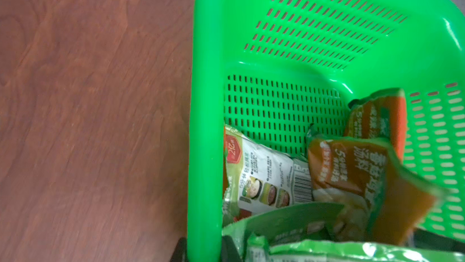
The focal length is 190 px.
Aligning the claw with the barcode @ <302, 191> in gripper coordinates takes 3.5 in to the right and 1.4 in down.
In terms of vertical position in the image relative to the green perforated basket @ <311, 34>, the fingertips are further down.
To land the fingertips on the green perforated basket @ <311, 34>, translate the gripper 3.8 in to the right, 3.4 in up and 5.1 in forward.
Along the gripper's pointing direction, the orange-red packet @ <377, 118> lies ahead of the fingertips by 3.6 in.
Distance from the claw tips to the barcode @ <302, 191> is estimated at 4.7 in.
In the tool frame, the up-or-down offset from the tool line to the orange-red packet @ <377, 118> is 1.0 in up.
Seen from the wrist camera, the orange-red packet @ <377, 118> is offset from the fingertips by 6.0 in to the right.
